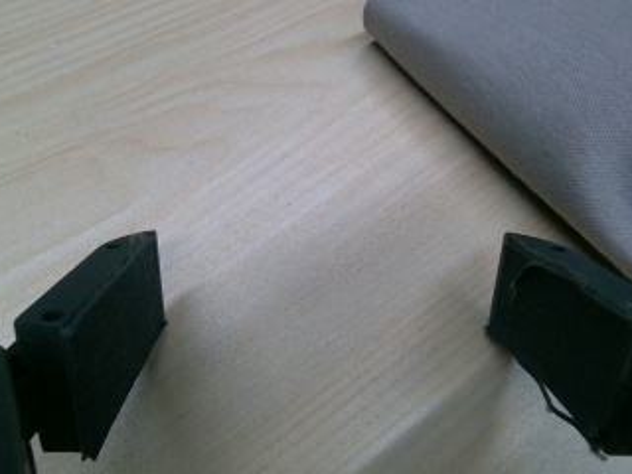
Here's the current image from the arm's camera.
* **depth to the spot at (97,113):** 13 cm
* **the cloth at pixel (585,119) z distance from camera:** 11 cm
* **the spot at (508,297) distance from viewpoint:** 9 cm
* **the spot at (328,332) distance from lens:** 10 cm
* **closest to lens, the spot at (137,433) or the spot at (105,168):** the spot at (137,433)
* **viewer distance to the spot at (607,111):** 11 cm
